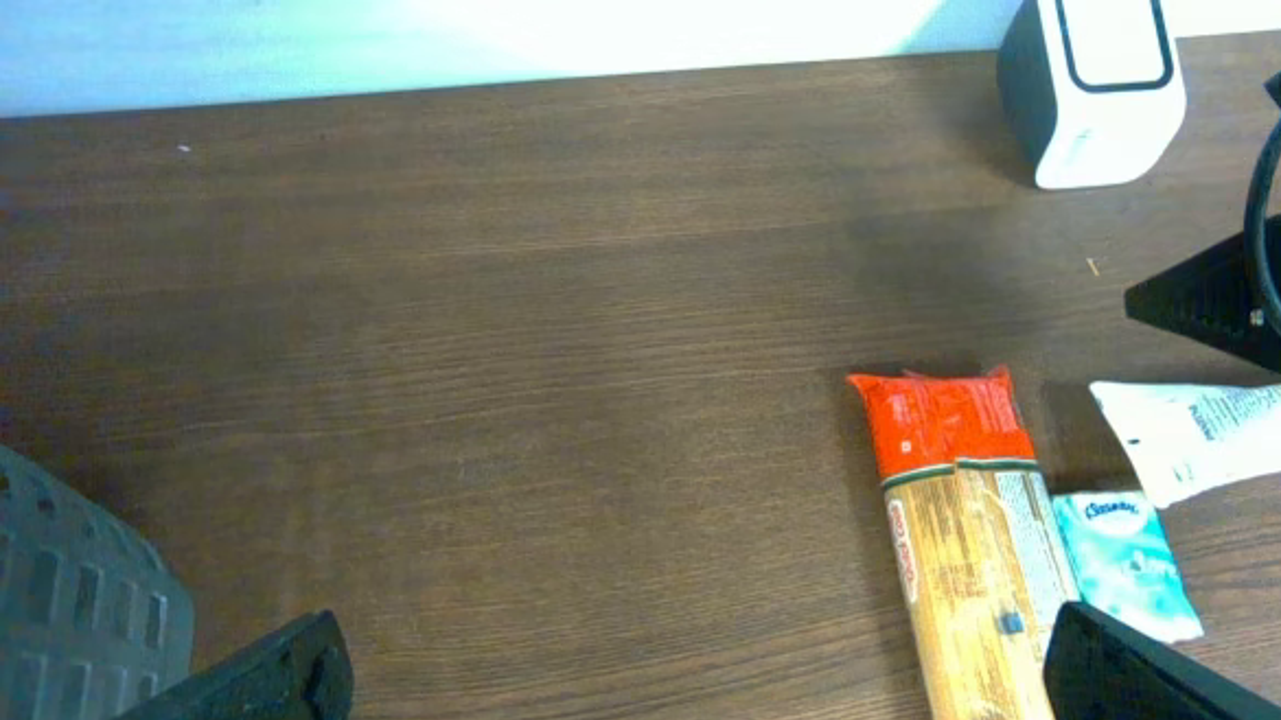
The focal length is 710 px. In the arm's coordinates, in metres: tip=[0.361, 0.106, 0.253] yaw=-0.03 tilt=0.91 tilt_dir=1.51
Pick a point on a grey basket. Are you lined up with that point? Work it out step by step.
Grey basket: at (95, 602)
Spot straight below the gripper: (671, 716)
Error right in the image ~ -0.208 m
Error up in the image ~ 0.031 m
Image right, in the arm's axes = (cos(yaw), sin(yaw)) = (cos(-0.03), sin(-0.03)) = (1.000, -0.030)
Image up, in the arm's axes = (-sin(yaw), cos(yaw)) = (0.030, 1.000)
Move = error right * image right + error up * image up = -0.208 * (1.000, -0.030) + 0.031 * (0.030, 1.000) = (-0.207, 0.037) m
Target = tip + move = (0.361, 0.106) + (-0.207, 0.037) = (0.154, 0.143) m
Length of the move = sqrt((-0.207)**2 + 0.037**2) = 0.210 m
Lined up (within 0.02 m)? 0.210 >= 0.02, so no
